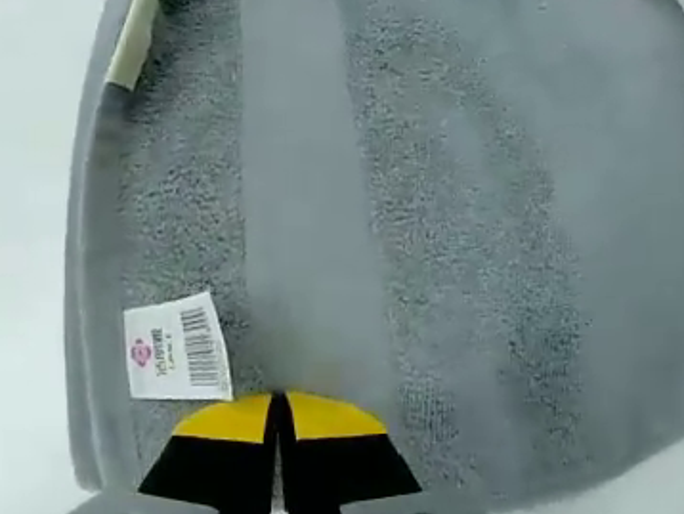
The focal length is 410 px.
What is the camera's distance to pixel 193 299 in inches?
4.55

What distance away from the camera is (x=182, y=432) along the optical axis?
82mm

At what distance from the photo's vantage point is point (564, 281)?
0.405ft

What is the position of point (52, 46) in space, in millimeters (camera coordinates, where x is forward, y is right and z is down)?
(149, -149, -107)

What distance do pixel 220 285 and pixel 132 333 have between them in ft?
0.11

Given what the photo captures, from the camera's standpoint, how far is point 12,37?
0.15 metres

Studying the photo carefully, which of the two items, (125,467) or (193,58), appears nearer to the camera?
(125,467)

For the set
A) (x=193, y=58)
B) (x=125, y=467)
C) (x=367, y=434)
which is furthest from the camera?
(x=193, y=58)

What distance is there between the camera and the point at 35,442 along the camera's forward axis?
0.12 meters

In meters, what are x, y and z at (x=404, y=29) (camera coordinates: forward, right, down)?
(0.137, 0.026, -0.086)

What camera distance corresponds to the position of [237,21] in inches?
5.29

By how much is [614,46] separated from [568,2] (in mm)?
31

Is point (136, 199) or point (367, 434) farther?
point (136, 199)

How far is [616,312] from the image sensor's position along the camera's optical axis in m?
0.12

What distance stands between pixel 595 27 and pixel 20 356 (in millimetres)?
294

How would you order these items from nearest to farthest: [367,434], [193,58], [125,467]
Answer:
[367,434] → [125,467] → [193,58]

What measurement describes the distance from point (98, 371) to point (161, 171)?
0.07m

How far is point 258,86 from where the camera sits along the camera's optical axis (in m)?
0.13

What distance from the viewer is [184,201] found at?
0.12 m

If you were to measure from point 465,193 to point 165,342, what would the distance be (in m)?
0.11

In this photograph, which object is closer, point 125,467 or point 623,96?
point 125,467

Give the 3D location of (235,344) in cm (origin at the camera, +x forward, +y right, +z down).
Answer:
(11.7, -3.1, 2.7)
